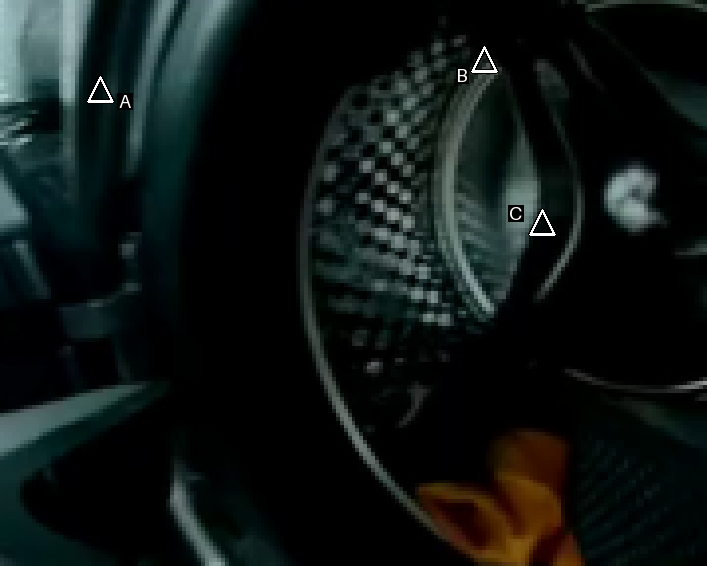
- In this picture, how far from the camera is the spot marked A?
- Approximately 15.8 centimeters.
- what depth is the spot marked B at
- Around 44.8 centimeters.
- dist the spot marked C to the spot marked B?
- I get 21.5 centimeters.
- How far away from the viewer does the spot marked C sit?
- I'd say 46.9 centimeters.
